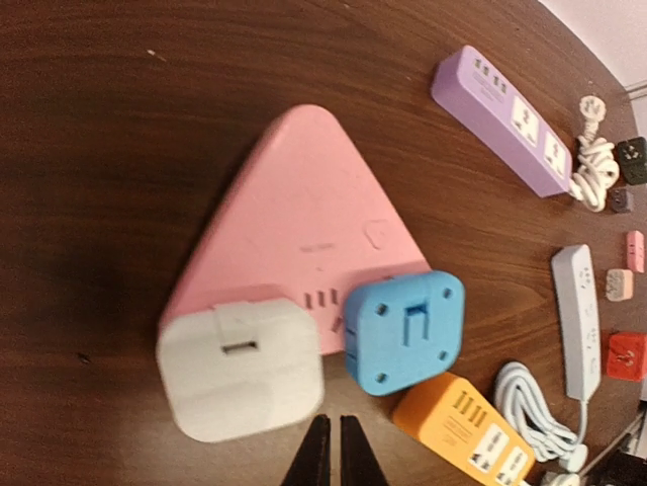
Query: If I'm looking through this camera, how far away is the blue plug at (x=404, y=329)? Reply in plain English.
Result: From where the picture was taken, the blue plug at (x=404, y=329) is about 15.7 centimeters away.
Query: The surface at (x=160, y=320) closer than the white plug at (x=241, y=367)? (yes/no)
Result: No.
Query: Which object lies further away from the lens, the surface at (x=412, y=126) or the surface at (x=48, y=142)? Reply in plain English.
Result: Of the pair the surface at (x=412, y=126) and the surface at (x=48, y=142), the one farther out is the surface at (x=412, y=126).
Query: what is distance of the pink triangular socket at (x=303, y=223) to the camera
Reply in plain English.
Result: The depth of the pink triangular socket at (x=303, y=223) is 14.5 centimeters.
